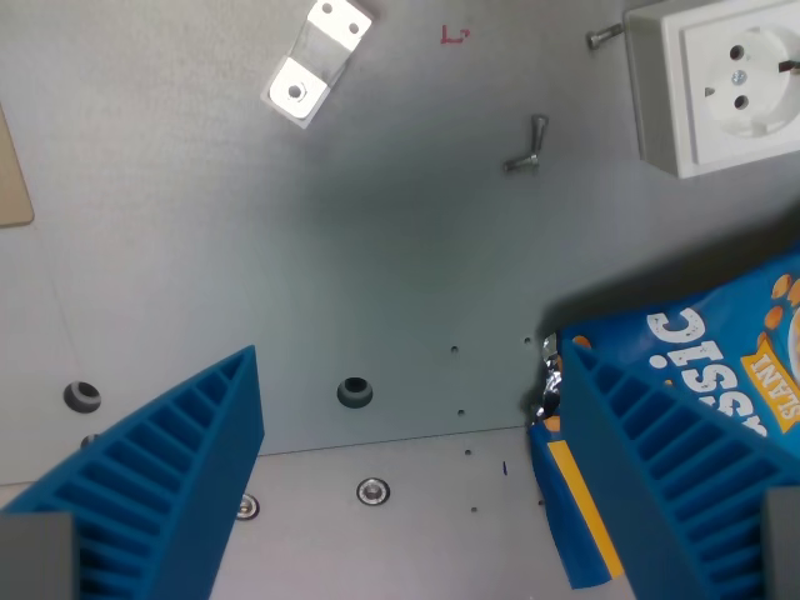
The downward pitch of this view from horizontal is 68°.
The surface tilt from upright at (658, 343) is 82°.
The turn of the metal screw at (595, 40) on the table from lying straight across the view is 24°.
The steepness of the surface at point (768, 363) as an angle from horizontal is 16°.
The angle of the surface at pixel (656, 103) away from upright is 0°.
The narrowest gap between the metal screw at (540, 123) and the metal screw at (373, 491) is 17.3 centimetres.
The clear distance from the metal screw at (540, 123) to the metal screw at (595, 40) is 3.2 centimetres.
